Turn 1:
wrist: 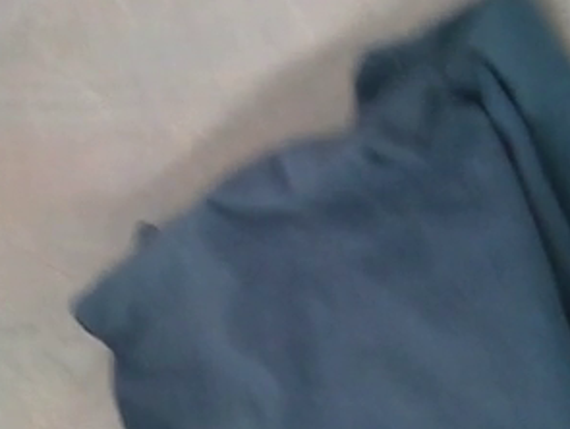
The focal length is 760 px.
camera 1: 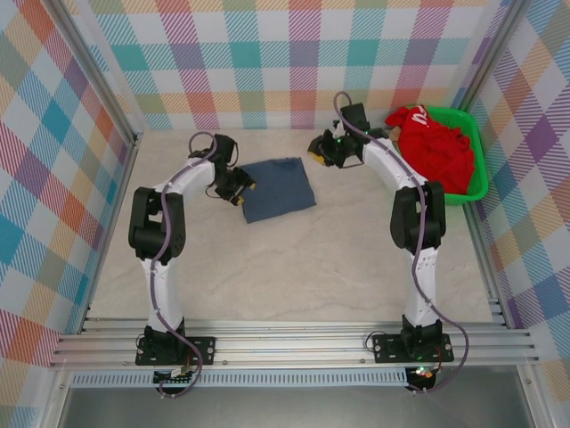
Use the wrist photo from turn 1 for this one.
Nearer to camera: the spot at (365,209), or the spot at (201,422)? spot at (365,209)
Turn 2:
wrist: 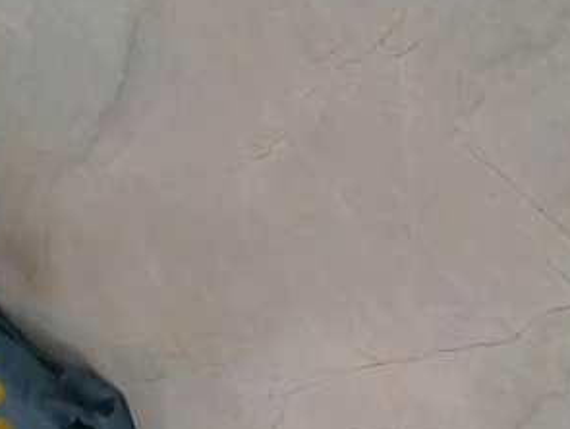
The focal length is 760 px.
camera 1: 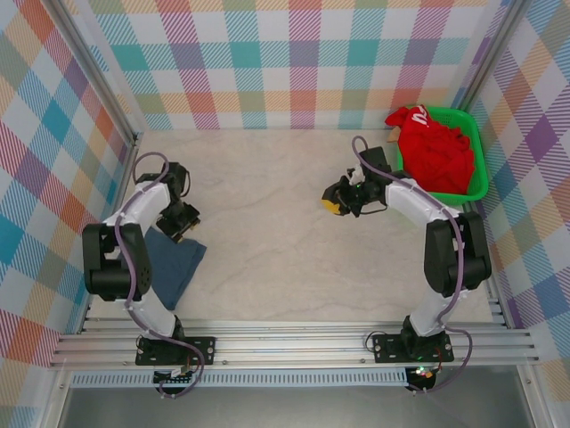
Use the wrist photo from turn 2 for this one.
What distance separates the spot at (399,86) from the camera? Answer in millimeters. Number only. 206
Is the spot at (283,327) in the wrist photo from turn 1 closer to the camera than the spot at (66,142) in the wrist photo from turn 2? Yes.
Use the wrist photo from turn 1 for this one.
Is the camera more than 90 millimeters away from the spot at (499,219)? Yes.
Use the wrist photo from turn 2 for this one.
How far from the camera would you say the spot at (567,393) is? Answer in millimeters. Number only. 198
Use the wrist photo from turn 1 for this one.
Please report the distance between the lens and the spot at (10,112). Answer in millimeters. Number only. 454
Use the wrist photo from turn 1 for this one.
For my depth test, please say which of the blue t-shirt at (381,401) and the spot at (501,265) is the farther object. blue t-shirt at (381,401)
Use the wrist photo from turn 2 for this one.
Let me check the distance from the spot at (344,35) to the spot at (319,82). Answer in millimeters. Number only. 18
